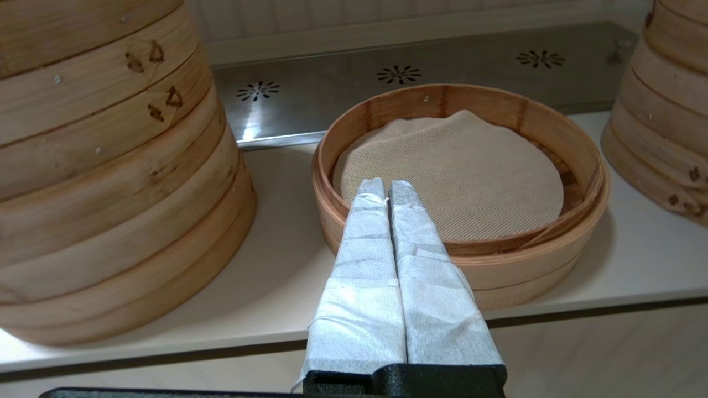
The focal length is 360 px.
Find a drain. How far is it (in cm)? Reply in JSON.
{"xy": [256, 90], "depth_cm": 60.8}
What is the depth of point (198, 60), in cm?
30.8
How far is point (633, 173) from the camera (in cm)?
37.5
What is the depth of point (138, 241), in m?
0.283
